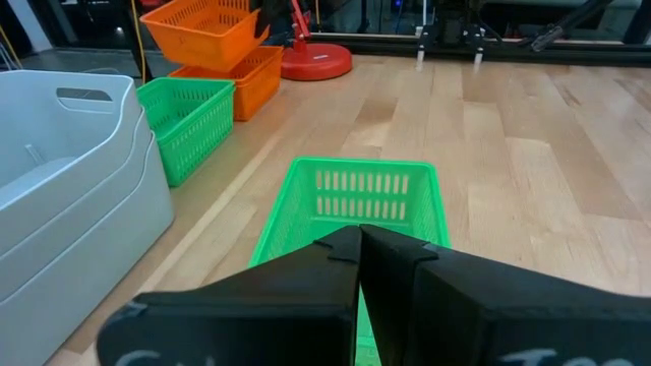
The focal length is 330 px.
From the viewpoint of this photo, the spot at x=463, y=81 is 56 cm away.
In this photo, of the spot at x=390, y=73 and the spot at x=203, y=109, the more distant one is the spot at x=390, y=73.
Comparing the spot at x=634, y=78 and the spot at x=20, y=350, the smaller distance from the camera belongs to the spot at x=20, y=350.
